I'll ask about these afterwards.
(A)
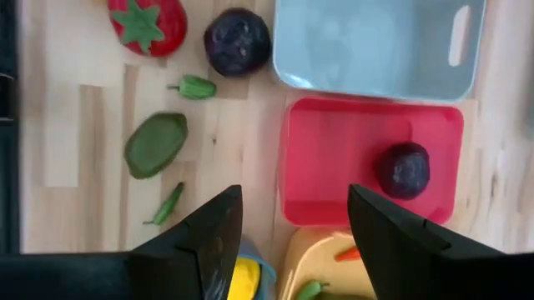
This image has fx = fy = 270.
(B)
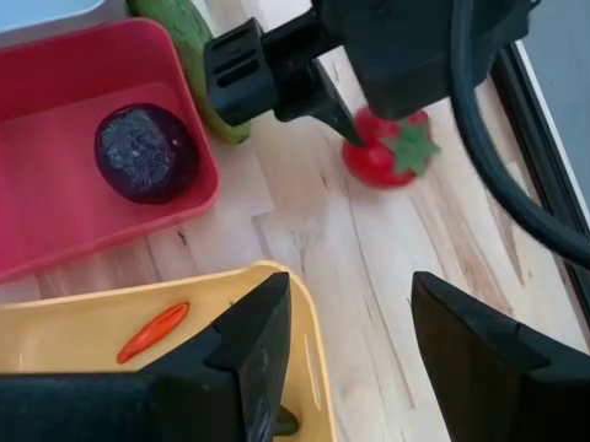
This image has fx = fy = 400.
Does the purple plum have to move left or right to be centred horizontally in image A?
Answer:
left
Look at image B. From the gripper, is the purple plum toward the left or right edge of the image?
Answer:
left
